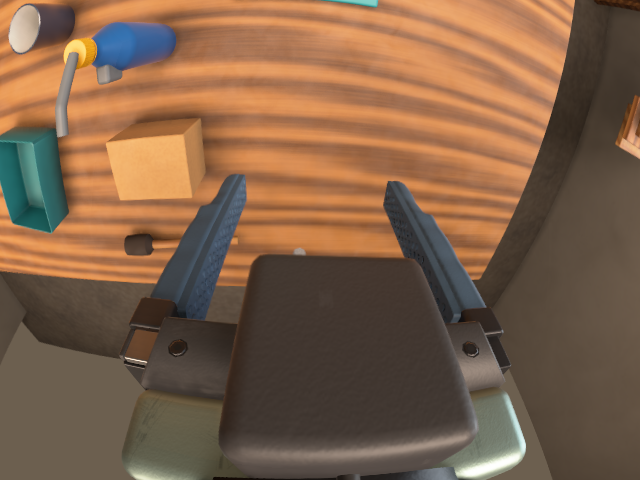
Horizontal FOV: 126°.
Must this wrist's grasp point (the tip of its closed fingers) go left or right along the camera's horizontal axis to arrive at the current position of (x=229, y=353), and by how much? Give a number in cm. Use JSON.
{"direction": "left", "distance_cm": 1.7}

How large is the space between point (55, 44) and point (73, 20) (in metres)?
0.048

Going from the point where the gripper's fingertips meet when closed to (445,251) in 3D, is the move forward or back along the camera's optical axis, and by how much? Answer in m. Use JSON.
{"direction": "back", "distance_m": 0.057}

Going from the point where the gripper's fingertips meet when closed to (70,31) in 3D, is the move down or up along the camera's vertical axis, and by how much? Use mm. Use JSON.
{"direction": "up", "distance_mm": 308}

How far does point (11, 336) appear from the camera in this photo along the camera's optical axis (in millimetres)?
1520

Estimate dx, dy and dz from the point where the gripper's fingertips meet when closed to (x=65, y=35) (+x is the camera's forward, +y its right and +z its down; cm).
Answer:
(8.8, -40.5, -29.8)

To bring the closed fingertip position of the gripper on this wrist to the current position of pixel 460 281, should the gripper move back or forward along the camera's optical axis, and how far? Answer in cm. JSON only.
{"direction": "back", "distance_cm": 7.2}

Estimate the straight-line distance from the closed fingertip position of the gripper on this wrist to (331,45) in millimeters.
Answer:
325

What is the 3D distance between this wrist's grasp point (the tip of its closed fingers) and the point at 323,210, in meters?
0.380

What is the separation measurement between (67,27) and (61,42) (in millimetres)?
32

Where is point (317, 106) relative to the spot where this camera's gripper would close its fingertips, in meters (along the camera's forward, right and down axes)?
(0.257, -0.002, -0.179)

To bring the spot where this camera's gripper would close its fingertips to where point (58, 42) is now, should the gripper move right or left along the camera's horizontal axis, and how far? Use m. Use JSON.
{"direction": "left", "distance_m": 0.417}

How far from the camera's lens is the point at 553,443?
1238 millimetres

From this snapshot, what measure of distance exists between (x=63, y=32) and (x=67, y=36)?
0.067ft

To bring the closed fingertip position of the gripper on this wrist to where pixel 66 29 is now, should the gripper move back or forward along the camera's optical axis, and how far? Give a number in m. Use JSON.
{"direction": "forward", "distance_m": 0.080}

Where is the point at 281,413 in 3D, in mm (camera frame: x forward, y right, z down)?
(28, -4, 19)

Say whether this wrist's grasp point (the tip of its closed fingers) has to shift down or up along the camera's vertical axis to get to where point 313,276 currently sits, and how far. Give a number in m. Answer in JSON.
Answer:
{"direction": "down", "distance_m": 0.035}

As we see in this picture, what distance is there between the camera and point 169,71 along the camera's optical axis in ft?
1.165

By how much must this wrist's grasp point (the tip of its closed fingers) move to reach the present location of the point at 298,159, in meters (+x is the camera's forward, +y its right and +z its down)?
(0.310, -0.034, -0.106)

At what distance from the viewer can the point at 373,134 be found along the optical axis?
45.9 centimetres
